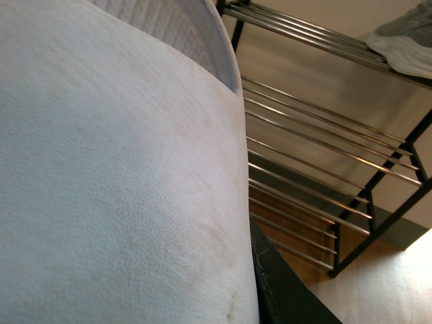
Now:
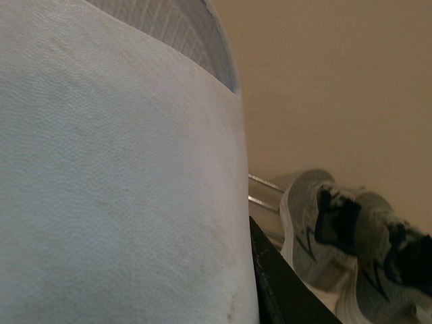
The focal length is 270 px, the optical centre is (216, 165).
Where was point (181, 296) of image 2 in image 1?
moved
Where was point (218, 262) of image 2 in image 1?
moved
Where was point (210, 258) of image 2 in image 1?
moved
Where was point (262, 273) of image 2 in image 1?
on the gripper
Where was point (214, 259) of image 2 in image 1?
moved
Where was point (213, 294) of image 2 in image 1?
moved
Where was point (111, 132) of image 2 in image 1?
moved
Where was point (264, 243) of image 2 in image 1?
on the gripper
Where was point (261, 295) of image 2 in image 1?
on the gripper
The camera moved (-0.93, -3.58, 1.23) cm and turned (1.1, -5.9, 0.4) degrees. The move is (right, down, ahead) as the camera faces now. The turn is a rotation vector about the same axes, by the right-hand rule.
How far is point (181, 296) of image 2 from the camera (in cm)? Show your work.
Match in image 1: it moved, so can't triangulate
Depth ≈ 5.7 cm
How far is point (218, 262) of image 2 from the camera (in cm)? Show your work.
Match in image 1: it moved, so can't triangulate
Depth ≈ 6.6 cm
